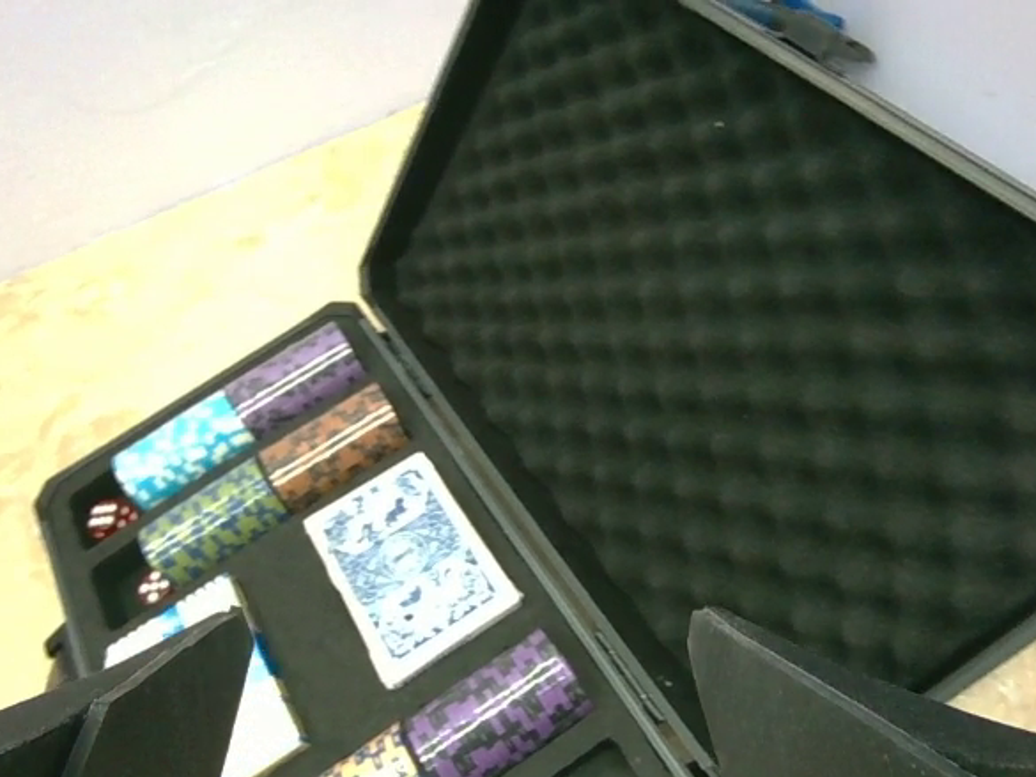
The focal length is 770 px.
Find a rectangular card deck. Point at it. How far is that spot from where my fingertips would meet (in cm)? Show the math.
Where the fingertips would meet: at (469, 624), depth ≈ 14.6 cm
Rectangular card deck: at (422, 583), depth ≈ 33.7 cm
Ahead = object depth - fingertip depth = 33.7 - 14.6 = 19.1 cm
Right of the fingertips ≈ -2.3 cm
Down from the fingertips ≈ 2.9 cm
Distance = √(ahead² + right² + down²) = √(19.1² + (-2.3)² + 2.9²) = 19.5 cm
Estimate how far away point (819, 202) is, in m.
0.257
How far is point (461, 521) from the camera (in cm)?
35.1
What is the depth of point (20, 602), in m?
0.452
